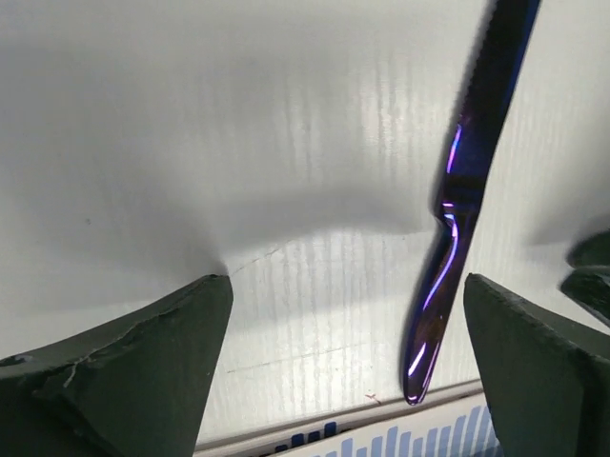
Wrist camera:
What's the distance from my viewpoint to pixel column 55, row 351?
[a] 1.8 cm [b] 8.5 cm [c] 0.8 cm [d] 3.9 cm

b

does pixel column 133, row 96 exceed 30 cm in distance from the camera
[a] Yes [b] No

b

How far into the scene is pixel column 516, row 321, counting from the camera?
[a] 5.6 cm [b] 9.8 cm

b

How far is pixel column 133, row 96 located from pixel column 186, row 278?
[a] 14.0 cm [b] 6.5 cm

b

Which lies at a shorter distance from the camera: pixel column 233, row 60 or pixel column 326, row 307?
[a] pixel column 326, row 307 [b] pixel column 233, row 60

b

